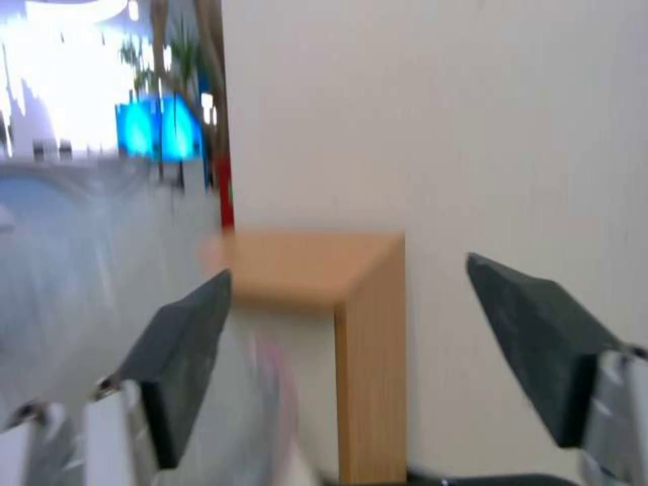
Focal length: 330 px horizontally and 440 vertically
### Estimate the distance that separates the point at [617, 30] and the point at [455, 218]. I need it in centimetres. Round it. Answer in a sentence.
The segment joining the point at [617, 30] and the point at [455, 218] has a length of 31 centimeters.

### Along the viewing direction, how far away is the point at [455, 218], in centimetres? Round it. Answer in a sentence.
The distance from the camera to the point at [455, 218] is 62 centimeters.

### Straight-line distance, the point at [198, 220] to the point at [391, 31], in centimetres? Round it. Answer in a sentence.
The real-world distance between the point at [198, 220] and the point at [391, 31] is approximately 82 centimeters.

